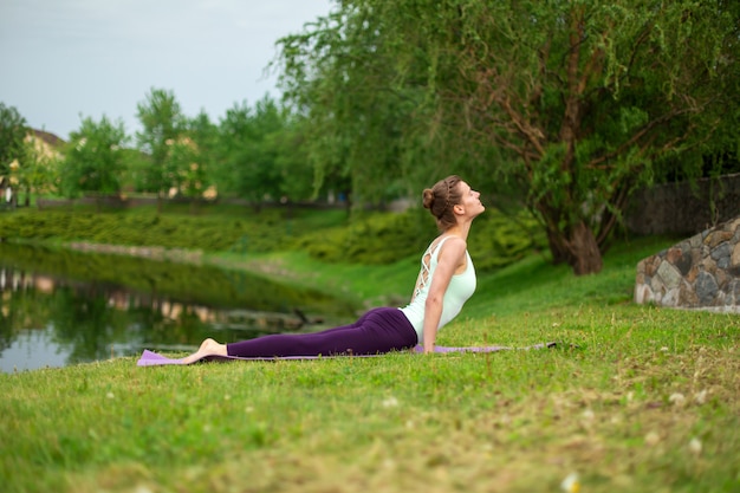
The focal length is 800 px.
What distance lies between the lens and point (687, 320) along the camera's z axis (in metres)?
9.94

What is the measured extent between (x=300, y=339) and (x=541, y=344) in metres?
2.27

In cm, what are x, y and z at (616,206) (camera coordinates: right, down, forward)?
(570, -93, 1861)

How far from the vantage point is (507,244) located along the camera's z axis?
2861 centimetres

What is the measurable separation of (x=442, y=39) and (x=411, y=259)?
1913 cm

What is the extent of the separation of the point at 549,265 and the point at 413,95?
6554 mm

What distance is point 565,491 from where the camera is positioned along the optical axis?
137 inches

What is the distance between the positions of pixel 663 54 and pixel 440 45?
4.36m

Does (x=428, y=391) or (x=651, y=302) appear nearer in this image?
(x=428, y=391)

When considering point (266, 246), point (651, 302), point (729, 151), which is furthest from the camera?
point (266, 246)

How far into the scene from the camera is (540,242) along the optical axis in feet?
92.3

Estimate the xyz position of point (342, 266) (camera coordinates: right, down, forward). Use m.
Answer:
(-1.36, 0.99, 39.50)

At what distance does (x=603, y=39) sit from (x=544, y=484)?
12.9 metres

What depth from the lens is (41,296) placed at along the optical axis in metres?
26.3

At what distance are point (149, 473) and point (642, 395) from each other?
10.2 feet

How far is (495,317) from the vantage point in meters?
14.8

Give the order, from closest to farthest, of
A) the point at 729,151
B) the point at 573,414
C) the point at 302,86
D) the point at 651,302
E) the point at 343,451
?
the point at 343,451, the point at 573,414, the point at 651,302, the point at 729,151, the point at 302,86

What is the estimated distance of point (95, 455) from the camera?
4109 mm

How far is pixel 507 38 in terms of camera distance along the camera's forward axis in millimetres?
16469

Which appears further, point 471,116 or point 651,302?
point 471,116

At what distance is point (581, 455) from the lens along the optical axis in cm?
393

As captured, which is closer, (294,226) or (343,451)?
(343,451)

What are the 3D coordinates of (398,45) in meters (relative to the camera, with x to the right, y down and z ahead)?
(0.60, -4.18, 16.73)
